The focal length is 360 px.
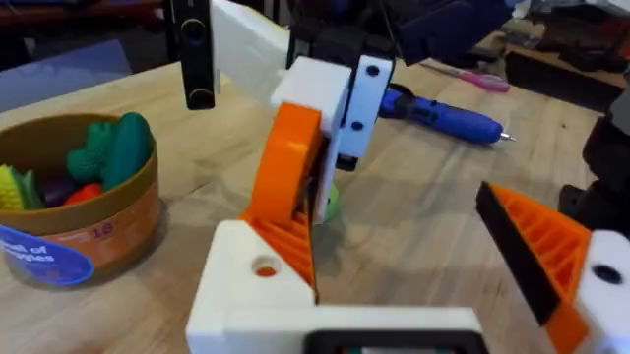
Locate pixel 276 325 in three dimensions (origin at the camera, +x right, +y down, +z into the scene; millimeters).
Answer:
(-11, 43, 106)

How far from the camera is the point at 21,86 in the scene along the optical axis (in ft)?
4.024

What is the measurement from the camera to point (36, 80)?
4.141 feet

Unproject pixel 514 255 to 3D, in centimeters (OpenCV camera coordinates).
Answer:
(7.8, 2.9, 13.9)

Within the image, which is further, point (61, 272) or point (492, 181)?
point (492, 181)

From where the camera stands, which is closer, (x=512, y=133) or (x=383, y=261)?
(x=383, y=261)

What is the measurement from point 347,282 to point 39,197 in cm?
27.9

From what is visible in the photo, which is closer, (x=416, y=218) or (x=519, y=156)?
(x=416, y=218)

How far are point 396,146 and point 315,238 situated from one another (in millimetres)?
247

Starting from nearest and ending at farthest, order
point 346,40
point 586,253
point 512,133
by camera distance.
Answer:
point 586,253, point 346,40, point 512,133

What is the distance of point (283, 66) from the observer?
0.813ft

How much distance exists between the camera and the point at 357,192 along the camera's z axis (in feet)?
1.494

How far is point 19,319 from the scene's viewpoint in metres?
0.277

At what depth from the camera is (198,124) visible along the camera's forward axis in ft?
1.752

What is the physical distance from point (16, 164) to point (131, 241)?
4.90 inches

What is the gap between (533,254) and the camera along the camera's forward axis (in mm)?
127

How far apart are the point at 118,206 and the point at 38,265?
7.5 centimetres

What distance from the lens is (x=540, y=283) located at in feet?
0.395

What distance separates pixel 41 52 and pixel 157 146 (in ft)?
4.097

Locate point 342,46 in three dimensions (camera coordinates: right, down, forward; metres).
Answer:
(0.017, -0.076, 0.203)

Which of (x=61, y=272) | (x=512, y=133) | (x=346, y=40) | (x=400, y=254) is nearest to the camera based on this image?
(x=346, y=40)

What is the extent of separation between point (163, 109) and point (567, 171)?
2.099 ft

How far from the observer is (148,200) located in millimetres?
306
